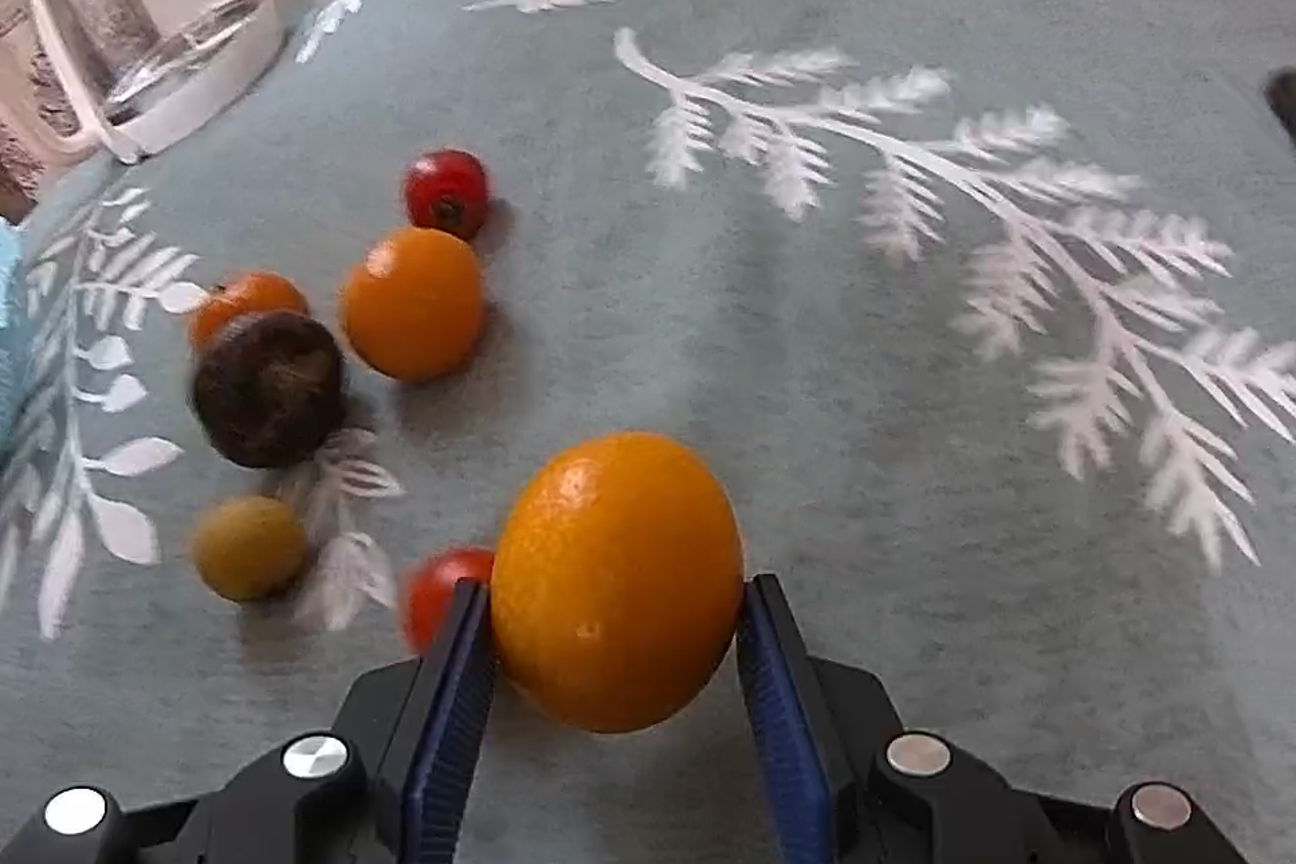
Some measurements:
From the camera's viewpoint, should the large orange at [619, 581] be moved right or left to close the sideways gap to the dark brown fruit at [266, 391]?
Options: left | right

left

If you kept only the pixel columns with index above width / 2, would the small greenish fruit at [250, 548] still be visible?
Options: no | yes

no

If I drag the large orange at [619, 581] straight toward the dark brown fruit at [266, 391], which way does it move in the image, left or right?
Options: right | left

left

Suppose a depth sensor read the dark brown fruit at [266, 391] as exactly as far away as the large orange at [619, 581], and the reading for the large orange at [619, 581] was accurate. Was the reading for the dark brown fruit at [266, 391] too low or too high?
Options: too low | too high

too low

